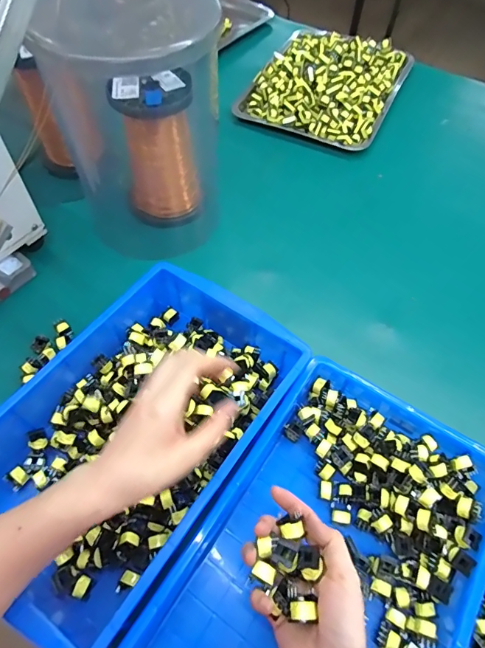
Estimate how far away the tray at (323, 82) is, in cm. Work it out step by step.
Edges: (232, 112), (414, 59)
True size ≈ 39.3 cm
Size in the image = √((414 - 232)² + (112 - 59)²) = 190 px
Focal length ≈ 410 px
Distance = focal length × true size / size in the image = 410 × 39.3 / 190 = 84.8 cm
